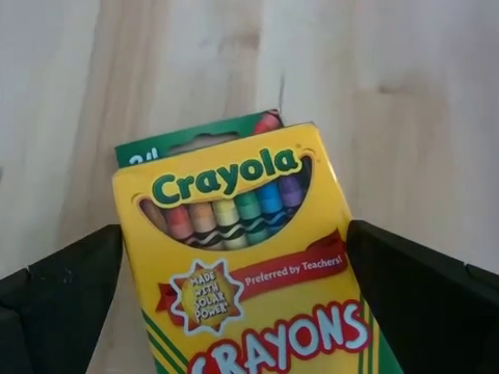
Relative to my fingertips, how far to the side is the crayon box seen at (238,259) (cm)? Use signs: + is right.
-0.2

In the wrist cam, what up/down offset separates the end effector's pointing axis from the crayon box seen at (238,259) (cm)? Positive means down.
+0.2

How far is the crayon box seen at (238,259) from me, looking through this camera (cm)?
10.4

